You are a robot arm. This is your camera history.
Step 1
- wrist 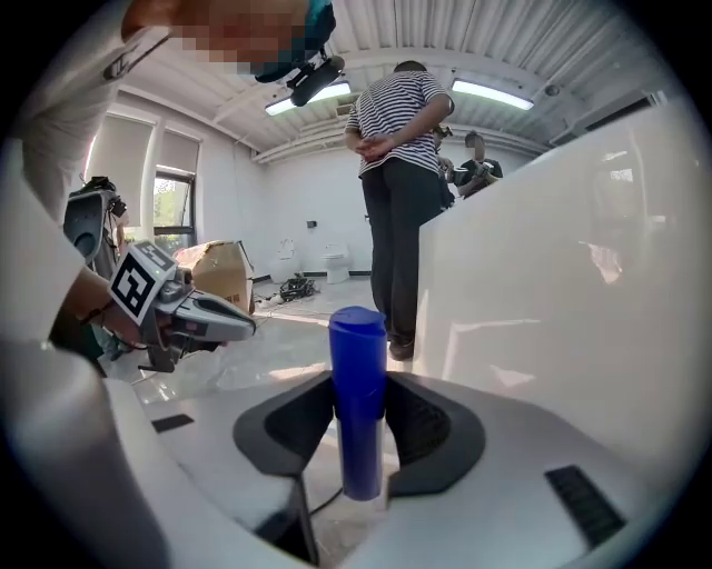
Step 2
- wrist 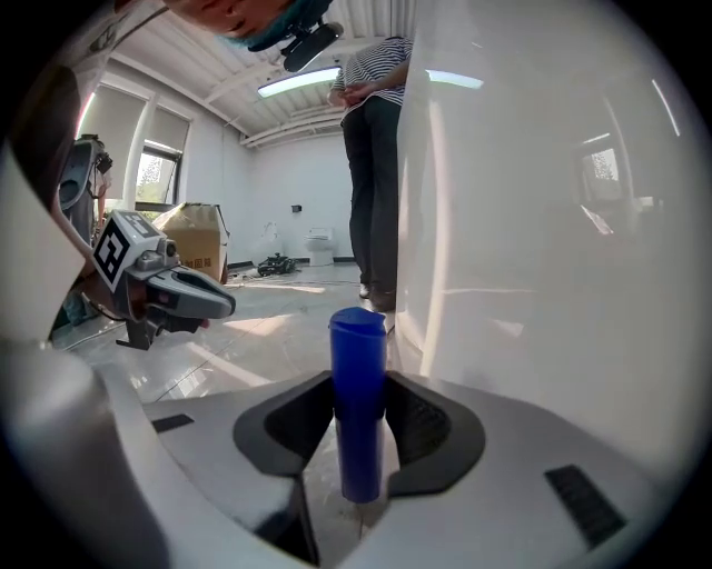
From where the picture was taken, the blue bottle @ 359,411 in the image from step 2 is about 0.09 metres away.
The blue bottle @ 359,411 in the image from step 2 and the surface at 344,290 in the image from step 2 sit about 0.91 metres from each other.
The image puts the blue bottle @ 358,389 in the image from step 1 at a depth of 0.08 metres.
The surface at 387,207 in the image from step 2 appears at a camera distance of 0.56 metres.
